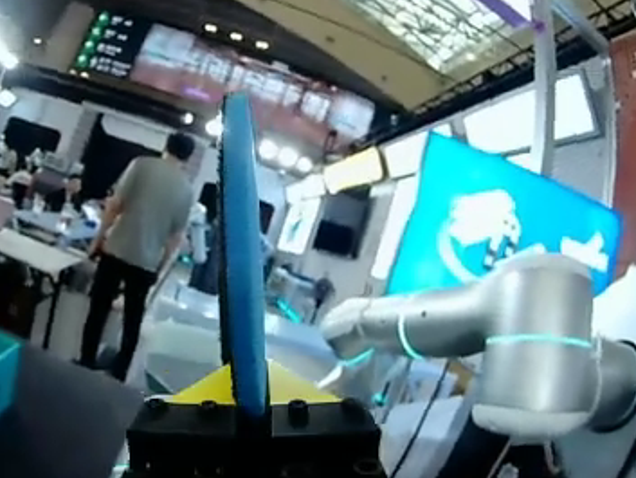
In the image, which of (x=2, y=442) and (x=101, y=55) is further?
(x=101, y=55)

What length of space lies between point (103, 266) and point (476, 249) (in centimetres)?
199.1

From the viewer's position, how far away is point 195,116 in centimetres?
591.7

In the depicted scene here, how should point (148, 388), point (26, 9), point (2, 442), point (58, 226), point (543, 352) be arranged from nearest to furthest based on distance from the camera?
point (543, 352), point (2, 442), point (148, 388), point (58, 226), point (26, 9)

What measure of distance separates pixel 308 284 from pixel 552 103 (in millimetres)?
4392

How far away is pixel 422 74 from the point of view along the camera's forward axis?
19.931 ft

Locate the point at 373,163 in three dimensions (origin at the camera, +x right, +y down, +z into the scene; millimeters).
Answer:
(842, -1101, 5531)

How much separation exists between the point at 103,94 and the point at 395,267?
607.0 centimetres

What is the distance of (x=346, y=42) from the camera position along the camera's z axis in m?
5.64

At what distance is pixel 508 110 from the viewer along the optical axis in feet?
10.28

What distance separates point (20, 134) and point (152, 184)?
505.4 cm

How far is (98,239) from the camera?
201.1 centimetres

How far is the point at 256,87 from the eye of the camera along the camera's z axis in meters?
6.08

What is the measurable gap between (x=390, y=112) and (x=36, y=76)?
6.40m

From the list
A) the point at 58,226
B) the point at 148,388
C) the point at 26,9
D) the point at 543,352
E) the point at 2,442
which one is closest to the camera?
the point at 543,352

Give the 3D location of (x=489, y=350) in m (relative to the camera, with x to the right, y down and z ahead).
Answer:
(0.181, 0.116, 0.358)

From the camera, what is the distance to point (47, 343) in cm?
190.4

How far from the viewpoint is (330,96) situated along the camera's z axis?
6384mm

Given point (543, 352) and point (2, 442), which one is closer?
point (543, 352)

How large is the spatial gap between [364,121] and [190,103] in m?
3.07

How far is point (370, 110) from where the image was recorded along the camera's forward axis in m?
6.56

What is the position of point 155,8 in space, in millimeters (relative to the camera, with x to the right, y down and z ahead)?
(-2571, -3851, 5071)
